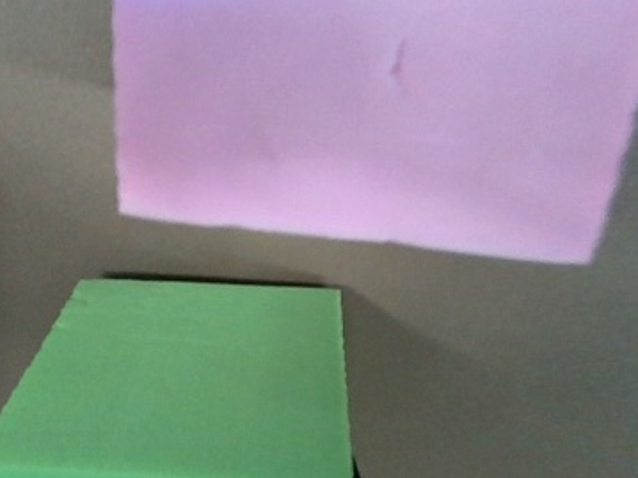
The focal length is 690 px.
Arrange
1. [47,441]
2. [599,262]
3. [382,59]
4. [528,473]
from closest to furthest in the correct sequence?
[382,59] < [47,441] < [599,262] < [528,473]

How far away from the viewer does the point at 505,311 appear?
0.538ft

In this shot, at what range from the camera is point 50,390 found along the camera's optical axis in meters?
0.122

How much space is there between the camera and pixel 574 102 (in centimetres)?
8.4

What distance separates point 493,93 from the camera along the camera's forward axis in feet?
0.273

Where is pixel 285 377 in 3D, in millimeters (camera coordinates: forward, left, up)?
(131, 7, -26)

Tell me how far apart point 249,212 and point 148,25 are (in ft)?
0.087

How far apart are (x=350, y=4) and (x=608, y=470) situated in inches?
5.87

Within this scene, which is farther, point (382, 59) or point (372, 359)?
point (372, 359)

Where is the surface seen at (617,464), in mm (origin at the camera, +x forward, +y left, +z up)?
(180, -74, -56)

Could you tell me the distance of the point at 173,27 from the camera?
80 mm

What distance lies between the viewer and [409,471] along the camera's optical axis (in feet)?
0.604

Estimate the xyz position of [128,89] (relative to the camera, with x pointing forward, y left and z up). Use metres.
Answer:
(0.083, 0.024, 0.018)

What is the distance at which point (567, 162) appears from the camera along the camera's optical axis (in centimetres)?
8.7

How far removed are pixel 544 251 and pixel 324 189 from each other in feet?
0.096

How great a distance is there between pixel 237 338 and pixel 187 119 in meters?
0.067

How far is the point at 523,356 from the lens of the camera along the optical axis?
0.552 feet

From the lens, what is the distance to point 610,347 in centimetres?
16.7

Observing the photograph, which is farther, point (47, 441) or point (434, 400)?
point (434, 400)

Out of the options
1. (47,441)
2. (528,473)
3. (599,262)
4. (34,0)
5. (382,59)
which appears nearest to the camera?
(382,59)

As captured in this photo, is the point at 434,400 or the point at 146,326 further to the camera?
the point at 434,400

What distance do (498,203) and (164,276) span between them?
0.315 ft

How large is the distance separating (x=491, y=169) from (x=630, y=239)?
8.2 cm
